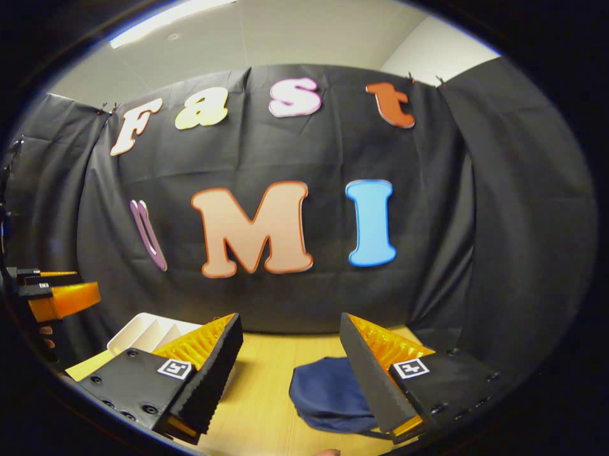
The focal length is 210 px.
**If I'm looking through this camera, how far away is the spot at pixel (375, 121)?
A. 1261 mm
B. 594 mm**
B. 594 mm

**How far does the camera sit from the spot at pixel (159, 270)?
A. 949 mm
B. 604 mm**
B. 604 mm

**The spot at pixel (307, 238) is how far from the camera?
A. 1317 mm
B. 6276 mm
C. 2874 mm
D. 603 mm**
D. 603 mm

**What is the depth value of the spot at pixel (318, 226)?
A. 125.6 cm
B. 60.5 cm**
B. 60.5 cm

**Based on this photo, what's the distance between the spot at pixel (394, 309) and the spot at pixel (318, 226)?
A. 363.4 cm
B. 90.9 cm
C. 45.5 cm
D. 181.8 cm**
C. 45.5 cm

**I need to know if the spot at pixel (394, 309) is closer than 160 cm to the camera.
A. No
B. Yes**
B. Yes

